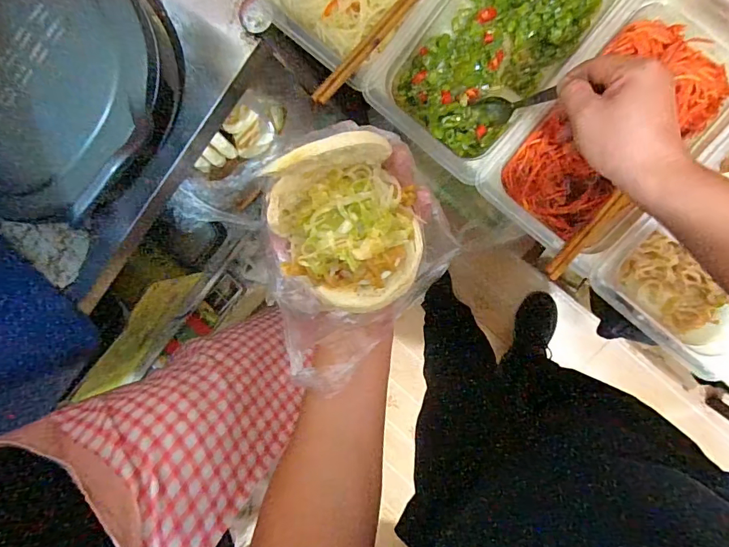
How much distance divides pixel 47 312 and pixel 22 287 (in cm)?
4.3

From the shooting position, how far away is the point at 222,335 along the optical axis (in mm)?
588

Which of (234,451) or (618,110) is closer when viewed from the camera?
(618,110)

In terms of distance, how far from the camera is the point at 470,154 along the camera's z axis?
466 millimetres

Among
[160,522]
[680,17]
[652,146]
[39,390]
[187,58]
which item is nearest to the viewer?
[652,146]

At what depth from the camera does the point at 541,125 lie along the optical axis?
452mm

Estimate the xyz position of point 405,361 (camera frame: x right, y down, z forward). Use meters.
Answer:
(0.123, 0.258, 1.300)

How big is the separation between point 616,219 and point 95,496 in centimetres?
49.3

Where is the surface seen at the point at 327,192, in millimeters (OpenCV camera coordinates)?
(-27, -58, 318)

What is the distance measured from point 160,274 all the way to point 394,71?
1.802 ft

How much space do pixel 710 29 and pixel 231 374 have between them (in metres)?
0.589

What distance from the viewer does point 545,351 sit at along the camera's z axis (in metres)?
1.137

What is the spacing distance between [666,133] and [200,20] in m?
0.478

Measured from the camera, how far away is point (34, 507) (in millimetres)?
336

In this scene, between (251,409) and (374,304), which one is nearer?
(374,304)

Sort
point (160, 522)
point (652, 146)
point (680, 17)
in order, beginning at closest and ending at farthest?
point (652, 146) < point (160, 522) < point (680, 17)

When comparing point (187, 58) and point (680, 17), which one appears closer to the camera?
point (680, 17)

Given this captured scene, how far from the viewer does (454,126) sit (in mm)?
457

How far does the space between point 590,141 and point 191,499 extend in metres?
0.427

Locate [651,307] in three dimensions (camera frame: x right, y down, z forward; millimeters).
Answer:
(303, 35, 462)

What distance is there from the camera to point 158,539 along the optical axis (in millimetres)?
340

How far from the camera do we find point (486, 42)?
1.512ft

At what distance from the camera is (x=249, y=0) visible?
469mm
